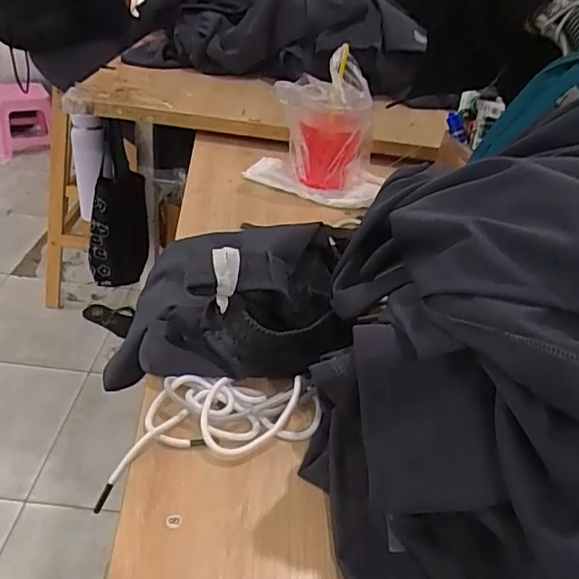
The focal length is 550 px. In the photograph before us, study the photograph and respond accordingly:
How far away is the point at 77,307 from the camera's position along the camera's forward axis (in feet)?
5.844

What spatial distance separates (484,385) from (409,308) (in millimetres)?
71

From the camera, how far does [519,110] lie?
53.9 centimetres

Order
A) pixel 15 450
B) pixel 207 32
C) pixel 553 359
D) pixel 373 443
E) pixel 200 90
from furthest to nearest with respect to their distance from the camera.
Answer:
pixel 15 450 → pixel 207 32 → pixel 200 90 → pixel 373 443 → pixel 553 359

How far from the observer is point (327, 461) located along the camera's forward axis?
445 millimetres

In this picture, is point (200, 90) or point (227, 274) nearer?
point (227, 274)

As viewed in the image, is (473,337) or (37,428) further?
(37,428)

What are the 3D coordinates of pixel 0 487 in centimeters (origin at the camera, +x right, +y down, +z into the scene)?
(-63.8, 43.6, 122.2)

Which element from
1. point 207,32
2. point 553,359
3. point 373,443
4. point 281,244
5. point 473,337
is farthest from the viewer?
point 207,32

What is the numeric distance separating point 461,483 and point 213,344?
10.14 inches

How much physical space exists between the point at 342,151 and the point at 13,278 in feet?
4.726

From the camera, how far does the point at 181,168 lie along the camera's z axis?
1210 mm

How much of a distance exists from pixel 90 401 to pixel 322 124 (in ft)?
3.309

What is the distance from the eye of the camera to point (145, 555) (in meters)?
0.383

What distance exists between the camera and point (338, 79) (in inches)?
32.89

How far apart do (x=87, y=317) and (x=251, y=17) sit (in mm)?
1012

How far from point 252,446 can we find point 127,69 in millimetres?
989

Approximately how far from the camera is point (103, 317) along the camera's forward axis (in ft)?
5.608

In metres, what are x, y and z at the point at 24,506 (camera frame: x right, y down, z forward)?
(-0.573, 0.469, 1.200)

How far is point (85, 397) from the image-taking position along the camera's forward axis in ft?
4.837

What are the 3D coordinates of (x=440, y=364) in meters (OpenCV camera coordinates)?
(0.100, 0.049, 0.367)

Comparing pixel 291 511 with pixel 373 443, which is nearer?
pixel 373 443

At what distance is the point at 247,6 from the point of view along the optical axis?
47.64 inches
